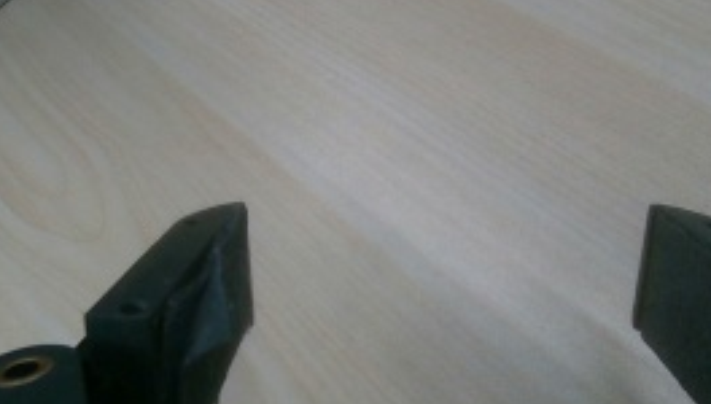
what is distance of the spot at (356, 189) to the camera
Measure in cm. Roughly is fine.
15 centimetres

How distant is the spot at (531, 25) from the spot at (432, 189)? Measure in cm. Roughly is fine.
6 centimetres

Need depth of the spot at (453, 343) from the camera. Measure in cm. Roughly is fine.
13 centimetres

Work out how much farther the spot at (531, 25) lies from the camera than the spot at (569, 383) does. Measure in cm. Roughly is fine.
5 centimetres

